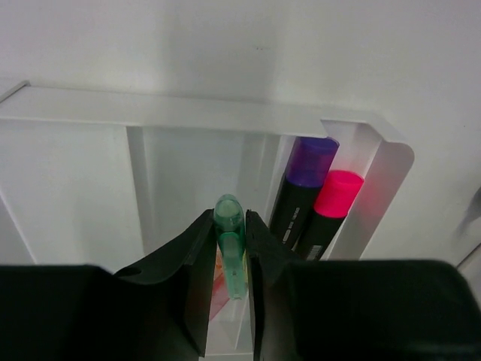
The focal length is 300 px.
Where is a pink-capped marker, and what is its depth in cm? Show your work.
Location: (333, 201)
Edges: (313, 207), (342, 222)
Size in pixels = √((342 − 313)² + (222 − 207)²) = 33 px
Actual size ≈ 2.5 cm
Distance from the camera = focal length × actual size / size in pixels = 300 × 2.5 / 33 = 22.7 cm
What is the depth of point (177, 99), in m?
0.168
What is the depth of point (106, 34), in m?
0.150
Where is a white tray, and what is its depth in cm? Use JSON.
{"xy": [188, 113], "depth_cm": 15.6}
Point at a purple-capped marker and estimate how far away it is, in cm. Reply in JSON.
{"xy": [304, 184], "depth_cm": 19.6}
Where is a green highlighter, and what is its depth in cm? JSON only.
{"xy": [229, 219], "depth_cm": 12.2}
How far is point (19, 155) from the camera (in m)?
0.186
